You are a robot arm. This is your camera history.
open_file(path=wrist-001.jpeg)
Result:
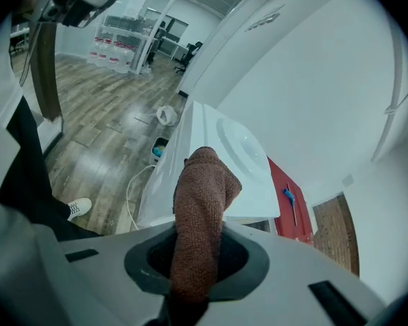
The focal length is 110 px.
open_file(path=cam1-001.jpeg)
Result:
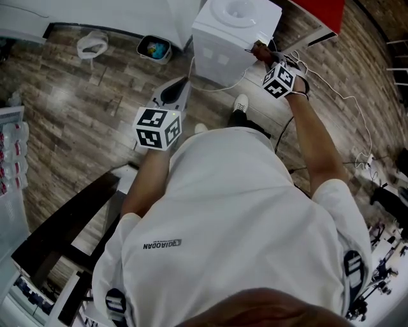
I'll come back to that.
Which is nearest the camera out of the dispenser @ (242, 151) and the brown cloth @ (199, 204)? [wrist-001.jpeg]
Should be the brown cloth.
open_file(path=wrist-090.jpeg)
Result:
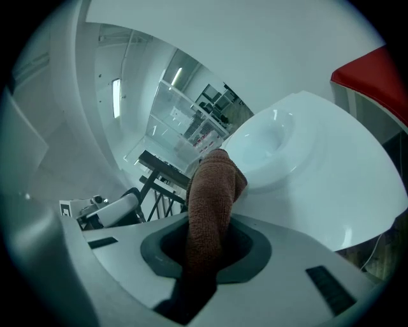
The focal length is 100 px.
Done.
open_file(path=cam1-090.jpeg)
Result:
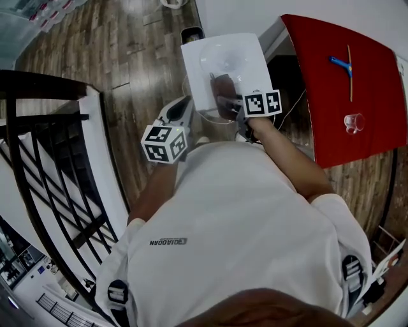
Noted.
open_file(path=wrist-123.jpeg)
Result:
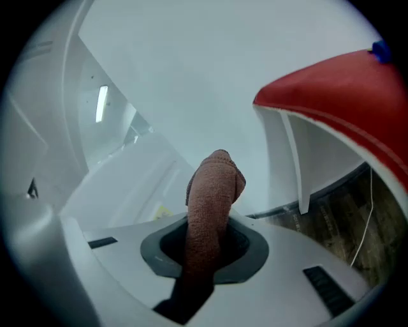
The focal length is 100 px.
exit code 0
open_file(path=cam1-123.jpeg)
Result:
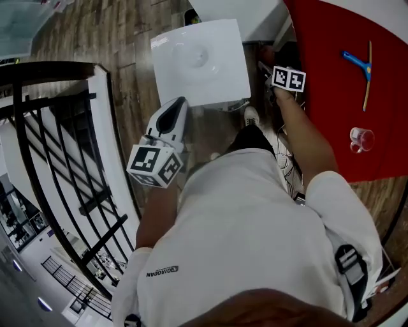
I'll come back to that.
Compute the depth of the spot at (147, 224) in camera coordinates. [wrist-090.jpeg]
That's 6.4 cm.
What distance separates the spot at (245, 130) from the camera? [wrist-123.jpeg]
The spot at (245, 130) sits about 30.4 cm away.
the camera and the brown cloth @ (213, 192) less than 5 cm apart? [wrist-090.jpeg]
no
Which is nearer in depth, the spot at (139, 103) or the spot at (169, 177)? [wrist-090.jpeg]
I'd say the spot at (169, 177).
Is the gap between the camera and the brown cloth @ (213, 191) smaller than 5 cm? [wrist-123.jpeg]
no
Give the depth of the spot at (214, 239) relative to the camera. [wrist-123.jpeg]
It's 7.0 cm away.
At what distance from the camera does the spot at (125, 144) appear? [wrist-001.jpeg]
90.0 cm from the camera.
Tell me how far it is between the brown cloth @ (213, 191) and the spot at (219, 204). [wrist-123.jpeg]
~1.2 cm
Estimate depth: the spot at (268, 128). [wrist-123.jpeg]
Roughly 27.8 cm from the viewpoint.
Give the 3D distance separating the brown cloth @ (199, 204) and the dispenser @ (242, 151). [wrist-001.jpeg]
17.0 cm or so.
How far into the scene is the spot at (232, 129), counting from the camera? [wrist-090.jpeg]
It's roughly 260.3 cm from the lens.
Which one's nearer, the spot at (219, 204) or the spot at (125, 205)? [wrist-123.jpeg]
The spot at (219, 204), I think.
